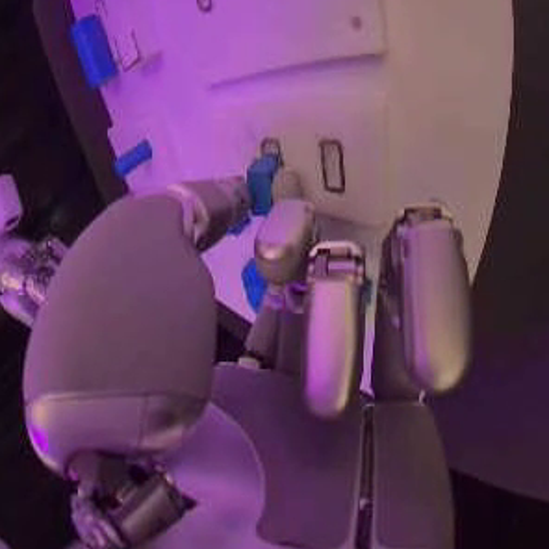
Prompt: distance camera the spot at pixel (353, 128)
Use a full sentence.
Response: The distance between the camera and the spot at pixel (353, 128) comes out to 4.0 in.

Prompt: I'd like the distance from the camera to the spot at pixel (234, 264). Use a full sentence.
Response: The distance between the camera and the spot at pixel (234, 264) comes out to 10.1 in.

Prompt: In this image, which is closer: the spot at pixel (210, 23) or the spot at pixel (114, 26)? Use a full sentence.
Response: The nearer to the camera, of the spot at pixel (210, 23) and the spot at pixel (114, 26), is the spot at pixel (210, 23).

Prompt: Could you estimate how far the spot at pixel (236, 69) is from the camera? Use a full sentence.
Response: The range from the camera to the spot at pixel (236, 69) is 4.5 in.

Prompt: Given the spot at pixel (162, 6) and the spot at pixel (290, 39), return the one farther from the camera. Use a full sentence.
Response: Of the spot at pixel (162, 6) and the spot at pixel (290, 39), the more remote from the camera is the spot at pixel (162, 6).

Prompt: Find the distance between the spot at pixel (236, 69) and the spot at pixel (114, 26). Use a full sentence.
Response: The Euclidean distance from the spot at pixel (236, 69) to the spot at pixel (114, 26) measures 4.9 in.

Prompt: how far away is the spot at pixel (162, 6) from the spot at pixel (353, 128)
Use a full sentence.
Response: The 3D distance between the spot at pixel (353, 128) and the spot at pixel (162, 6) comes to 5.5 in.

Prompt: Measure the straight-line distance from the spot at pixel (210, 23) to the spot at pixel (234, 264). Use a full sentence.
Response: The distance from the spot at pixel (210, 23) to the spot at pixel (234, 264) is 7.2 in.

